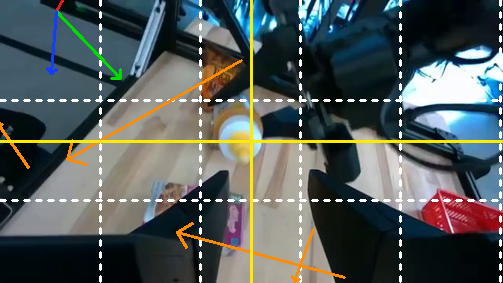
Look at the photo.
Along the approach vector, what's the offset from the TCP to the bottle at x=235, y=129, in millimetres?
About 53 mm.
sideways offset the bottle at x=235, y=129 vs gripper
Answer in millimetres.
Left: 20 mm.
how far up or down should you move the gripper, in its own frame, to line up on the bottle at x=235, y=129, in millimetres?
Up: 7 mm.
